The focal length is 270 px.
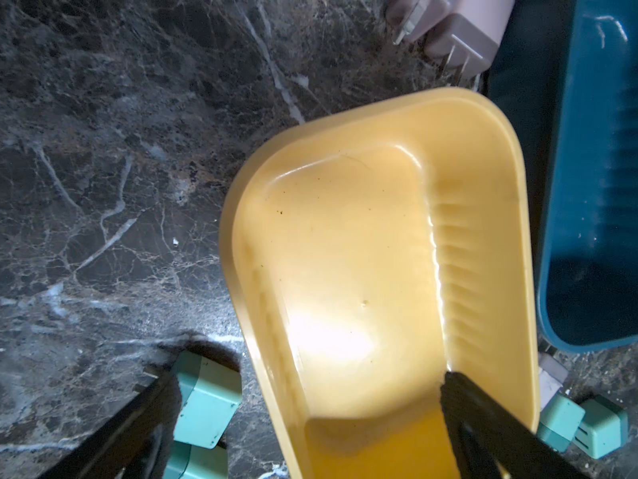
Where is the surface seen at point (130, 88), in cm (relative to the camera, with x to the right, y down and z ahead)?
(-10.7, -8.0, 14.6)

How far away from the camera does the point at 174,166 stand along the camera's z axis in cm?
15.9

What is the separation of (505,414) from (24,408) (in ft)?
0.826

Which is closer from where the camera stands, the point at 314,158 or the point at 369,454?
the point at 314,158

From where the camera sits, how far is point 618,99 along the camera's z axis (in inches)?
9.37

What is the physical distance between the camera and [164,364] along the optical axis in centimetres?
17.8

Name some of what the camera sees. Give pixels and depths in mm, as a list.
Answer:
- yellow tray (365, 269): 203 mm

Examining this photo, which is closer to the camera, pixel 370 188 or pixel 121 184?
pixel 121 184

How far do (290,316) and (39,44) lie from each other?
20.3cm

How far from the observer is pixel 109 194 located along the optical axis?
0.152 meters

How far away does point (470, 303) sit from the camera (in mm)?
204

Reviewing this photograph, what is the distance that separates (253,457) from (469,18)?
0.319 m

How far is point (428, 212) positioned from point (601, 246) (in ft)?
0.602

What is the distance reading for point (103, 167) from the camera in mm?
149

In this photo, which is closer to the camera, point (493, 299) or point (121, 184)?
point (121, 184)

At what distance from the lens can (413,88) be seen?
7.55 inches

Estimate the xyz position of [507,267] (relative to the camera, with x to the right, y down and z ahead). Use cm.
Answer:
(11.6, 1.6, 17.1)

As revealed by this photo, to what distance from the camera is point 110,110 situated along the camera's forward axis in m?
0.145
